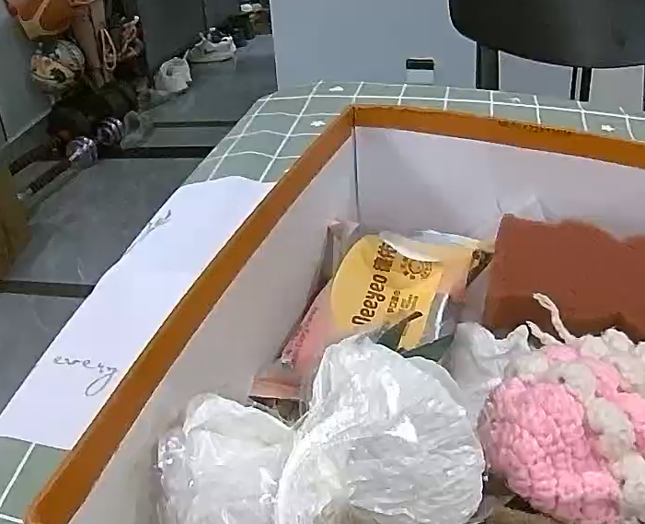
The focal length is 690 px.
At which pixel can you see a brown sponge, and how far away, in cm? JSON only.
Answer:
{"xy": [604, 287], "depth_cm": 30.4}

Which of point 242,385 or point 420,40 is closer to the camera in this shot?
point 242,385

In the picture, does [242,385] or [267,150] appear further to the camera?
[267,150]

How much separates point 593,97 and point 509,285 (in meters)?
1.972

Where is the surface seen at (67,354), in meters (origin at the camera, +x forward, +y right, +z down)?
(0.396, -0.155, 0.052)

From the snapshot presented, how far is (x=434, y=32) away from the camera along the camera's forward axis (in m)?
1.997

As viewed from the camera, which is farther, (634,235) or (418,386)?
(634,235)

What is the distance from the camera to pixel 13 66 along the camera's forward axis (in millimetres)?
2547

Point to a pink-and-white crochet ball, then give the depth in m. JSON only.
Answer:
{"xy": [604, 431], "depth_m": 0.213}

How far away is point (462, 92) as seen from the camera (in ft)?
2.355

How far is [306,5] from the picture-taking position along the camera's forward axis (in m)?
2.046

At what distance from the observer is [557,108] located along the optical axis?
26.84 inches

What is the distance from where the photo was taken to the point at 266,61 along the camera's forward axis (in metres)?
3.376

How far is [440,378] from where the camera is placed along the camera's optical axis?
0.222 metres

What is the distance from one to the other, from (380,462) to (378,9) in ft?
6.527

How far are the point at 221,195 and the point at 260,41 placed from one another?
3.393 meters

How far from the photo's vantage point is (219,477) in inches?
7.68

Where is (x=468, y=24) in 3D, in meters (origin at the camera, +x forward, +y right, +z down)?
(1.044, 0.229, -0.387)

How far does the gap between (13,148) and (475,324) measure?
2.613 meters
